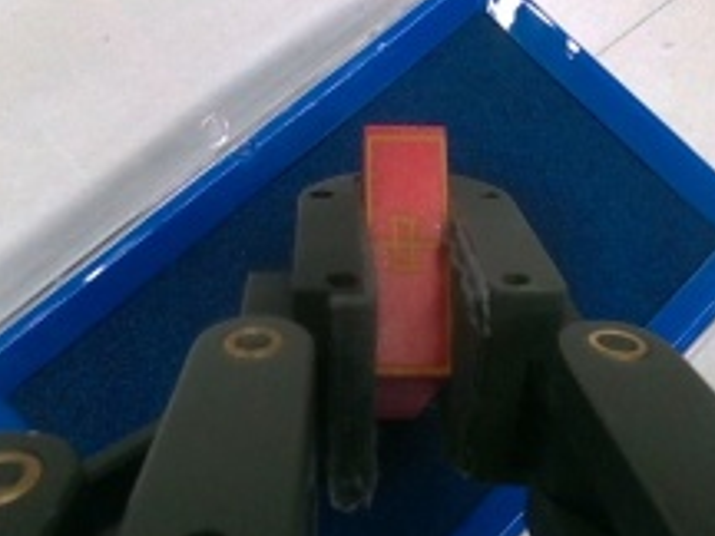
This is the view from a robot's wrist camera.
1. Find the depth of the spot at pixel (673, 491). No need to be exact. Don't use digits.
fifty-nine millimetres
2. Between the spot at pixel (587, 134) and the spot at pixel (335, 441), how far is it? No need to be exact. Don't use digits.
eighty-six millimetres
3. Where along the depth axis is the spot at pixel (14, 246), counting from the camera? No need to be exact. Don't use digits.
one hundred thirty-seven millimetres
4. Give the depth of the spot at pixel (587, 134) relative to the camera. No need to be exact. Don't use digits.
one hundred forty-two millimetres
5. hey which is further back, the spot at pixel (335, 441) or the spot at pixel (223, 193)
the spot at pixel (223, 193)
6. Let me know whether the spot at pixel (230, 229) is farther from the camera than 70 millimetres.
yes
